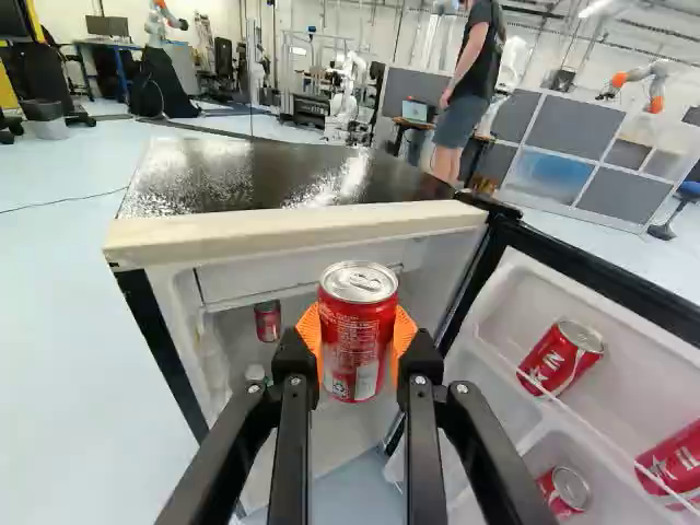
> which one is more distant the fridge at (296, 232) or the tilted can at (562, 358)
tilted can
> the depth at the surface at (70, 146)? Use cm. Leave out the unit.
270.7
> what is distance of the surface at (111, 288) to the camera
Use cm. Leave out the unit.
120.8
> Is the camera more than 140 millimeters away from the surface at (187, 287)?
Yep
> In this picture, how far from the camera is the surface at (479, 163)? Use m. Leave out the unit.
3.286
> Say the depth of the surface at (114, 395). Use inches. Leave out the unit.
33.0
